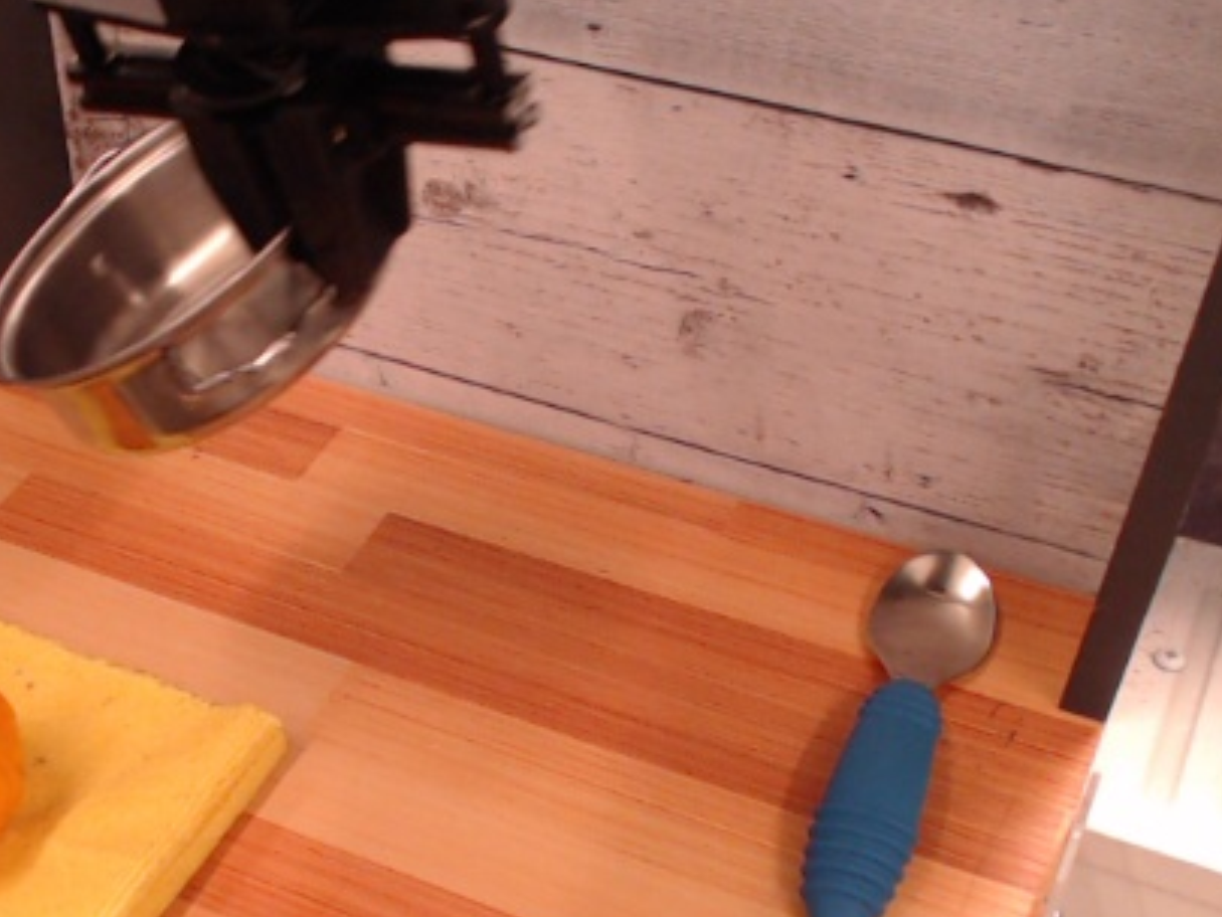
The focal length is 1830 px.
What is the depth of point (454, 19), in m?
0.320
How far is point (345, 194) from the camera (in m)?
0.355
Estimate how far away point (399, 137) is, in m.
0.349
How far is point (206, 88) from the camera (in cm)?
35.4
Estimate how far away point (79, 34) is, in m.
0.369
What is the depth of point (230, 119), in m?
0.355
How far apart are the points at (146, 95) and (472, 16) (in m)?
0.082
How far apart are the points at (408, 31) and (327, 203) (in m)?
0.045
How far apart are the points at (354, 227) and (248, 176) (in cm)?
2.3
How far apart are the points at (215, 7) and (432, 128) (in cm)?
4.5
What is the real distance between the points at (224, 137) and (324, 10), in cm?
3.5
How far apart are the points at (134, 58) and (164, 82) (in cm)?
1.2
